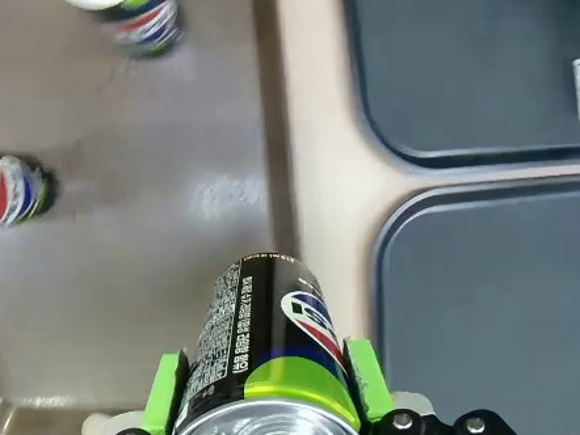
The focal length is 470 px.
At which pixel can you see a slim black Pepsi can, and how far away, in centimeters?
[264,334], 12.2 centimeters

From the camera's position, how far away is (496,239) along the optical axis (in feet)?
1.162

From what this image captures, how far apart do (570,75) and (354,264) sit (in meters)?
0.248

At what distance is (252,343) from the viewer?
4.63 inches

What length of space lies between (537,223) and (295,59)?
0.232 meters

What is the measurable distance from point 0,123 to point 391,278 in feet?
1.063

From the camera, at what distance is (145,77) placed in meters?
0.320

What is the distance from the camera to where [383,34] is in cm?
33.1

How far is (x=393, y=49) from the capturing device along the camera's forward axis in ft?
1.091

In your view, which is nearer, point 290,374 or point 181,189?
point 290,374

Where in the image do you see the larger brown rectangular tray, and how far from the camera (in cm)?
(113, 302), 33.5 cm

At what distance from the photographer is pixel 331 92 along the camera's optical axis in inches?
13.17

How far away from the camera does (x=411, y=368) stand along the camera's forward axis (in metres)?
0.360

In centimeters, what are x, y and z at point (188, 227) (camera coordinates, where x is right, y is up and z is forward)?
(-7.3, -0.7, 33.4)

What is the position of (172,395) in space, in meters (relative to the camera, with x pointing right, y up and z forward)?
(-0.031, -0.047, 0.117)

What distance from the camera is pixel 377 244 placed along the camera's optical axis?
1.135ft

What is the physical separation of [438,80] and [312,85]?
0.315 ft

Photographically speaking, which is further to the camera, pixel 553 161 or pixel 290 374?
pixel 553 161

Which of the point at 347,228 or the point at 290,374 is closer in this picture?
the point at 290,374
